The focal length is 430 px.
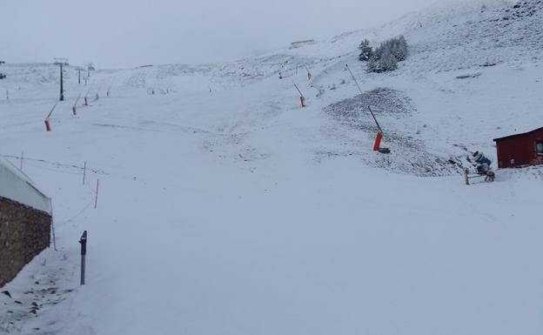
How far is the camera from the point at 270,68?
7394 cm

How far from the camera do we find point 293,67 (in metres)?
66.2

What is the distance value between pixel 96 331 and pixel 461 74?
1624 inches

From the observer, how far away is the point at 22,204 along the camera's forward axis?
9.70m

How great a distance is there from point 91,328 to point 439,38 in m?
53.9

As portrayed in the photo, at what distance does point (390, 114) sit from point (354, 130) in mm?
5174

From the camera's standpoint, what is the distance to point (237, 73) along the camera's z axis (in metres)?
74.3

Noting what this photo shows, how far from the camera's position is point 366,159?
25188 millimetres

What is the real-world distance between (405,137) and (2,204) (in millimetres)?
26020

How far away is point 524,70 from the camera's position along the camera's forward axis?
37.7 metres

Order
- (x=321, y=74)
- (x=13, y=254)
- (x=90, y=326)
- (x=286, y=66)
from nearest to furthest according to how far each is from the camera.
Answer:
(x=90, y=326) → (x=13, y=254) → (x=321, y=74) → (x=286, y=66)

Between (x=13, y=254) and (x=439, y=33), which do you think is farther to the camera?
(x=439, y=33)

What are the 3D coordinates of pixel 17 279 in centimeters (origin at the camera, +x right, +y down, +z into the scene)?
(-524, 232, 884)

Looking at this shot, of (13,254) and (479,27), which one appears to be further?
(479,27)

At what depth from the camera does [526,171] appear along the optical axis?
2080 cm

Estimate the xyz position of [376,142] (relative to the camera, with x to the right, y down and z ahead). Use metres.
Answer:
(6.47, -1.56, 26.42)

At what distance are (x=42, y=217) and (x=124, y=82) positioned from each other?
6274cm

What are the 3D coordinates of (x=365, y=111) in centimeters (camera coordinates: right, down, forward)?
(762, -449, 3453)

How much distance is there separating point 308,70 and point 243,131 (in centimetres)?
2374

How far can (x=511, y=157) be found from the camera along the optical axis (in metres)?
22.3

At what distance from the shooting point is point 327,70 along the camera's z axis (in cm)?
5034

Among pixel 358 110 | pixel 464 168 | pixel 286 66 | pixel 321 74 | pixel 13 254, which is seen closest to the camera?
pixel 13 254
